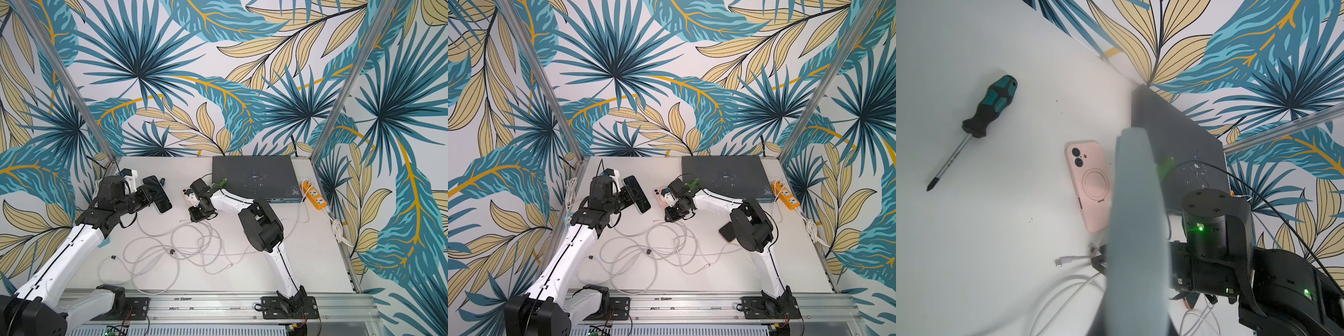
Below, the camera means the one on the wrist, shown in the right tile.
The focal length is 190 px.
**Question:** distance from camera to the screwdriver at (979, 116)?
**Answer:** 25.1 cm

**Question:** What's the range from the camera to point (1074, 202)?
**Answer:** 32.5 cm

**Question:** Quick one: point (1113, 70) nearer the lens than point (1068, 20)?
**Answer:** No

**Question:** From this vantage point, how far off is point (1070, 233)?
**Answer:** 30.9 cm

**Question:** If I'm looking through this camera, how far away is point (1061, 165)?
**Answer:** 32.8 cm

**Question:** the depth at point (1202, 33)?
**Answer:** 41.3 cm

**Question:** So how far away from us is point (1048, 62) in this picture?
**Answer:** 36.3 cm

